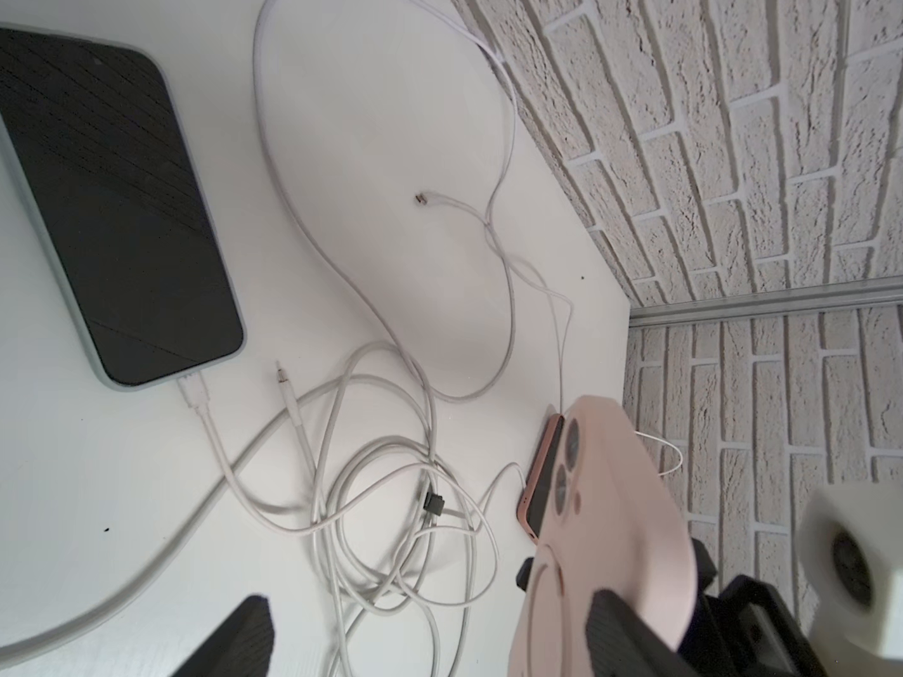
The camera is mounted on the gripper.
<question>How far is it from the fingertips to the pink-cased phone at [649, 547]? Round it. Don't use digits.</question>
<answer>five centimetres</answer>
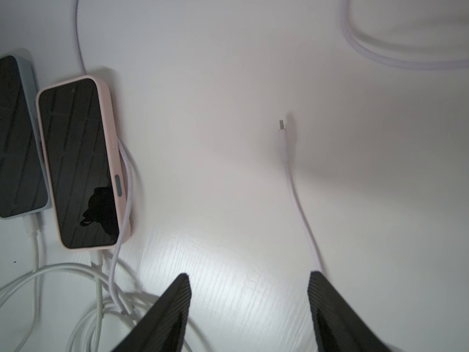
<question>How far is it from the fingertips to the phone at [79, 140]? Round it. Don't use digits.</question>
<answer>twenty-one centimetres</answer>
